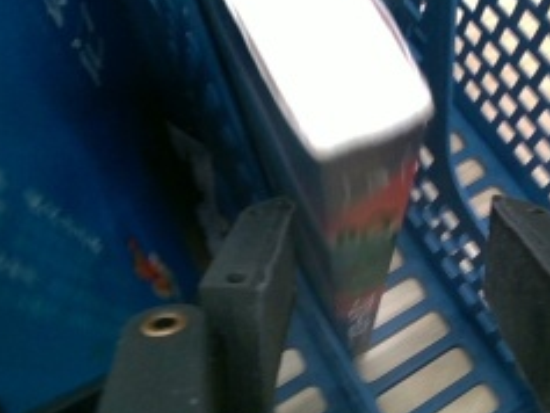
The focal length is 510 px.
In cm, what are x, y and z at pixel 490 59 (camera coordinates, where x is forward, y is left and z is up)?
(29.7, -13.4, 9.2)

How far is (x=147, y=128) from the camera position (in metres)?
0.248

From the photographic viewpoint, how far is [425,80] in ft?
0.661

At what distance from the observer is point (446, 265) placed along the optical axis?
0.272m

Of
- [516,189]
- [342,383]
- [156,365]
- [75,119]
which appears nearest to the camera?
[156,365]

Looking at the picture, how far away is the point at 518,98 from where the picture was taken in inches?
10.81

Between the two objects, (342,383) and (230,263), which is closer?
(230,263)

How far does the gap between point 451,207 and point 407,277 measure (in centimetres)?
7.2

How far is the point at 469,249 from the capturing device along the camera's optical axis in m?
0.242

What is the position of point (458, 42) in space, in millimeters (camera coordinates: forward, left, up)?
(309, -118, 105)

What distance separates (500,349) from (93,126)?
230mm

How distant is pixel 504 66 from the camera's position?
27.3 centimetres

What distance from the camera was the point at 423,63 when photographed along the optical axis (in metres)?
0.199

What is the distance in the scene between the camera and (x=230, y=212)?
0.313m

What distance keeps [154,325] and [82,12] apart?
0.142m

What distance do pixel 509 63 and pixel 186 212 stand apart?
201mm

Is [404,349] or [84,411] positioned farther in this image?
[404,349]

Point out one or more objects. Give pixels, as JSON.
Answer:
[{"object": "standing book", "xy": [346, 100]}]
